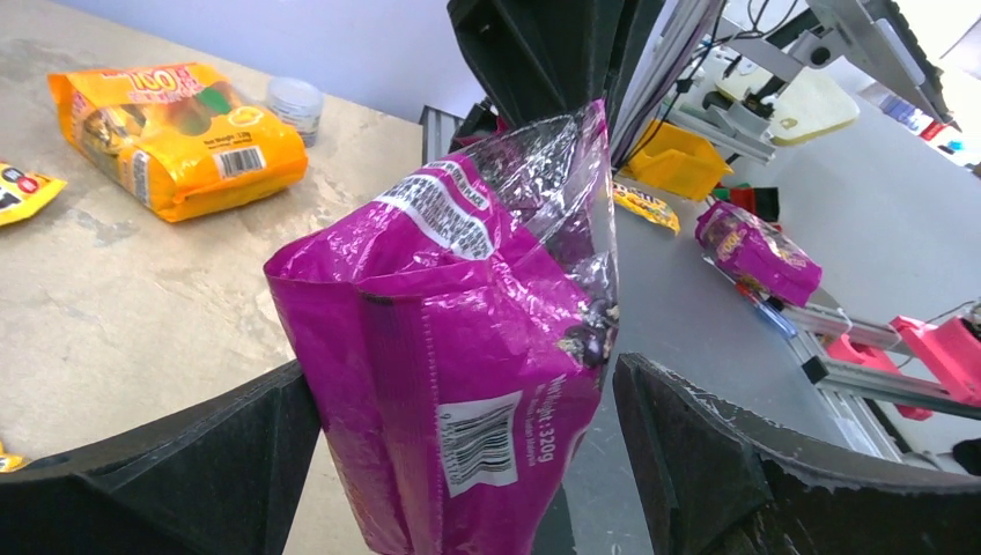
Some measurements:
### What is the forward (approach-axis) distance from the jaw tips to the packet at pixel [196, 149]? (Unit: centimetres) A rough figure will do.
26

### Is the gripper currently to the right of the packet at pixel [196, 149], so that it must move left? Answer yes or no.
Yes.

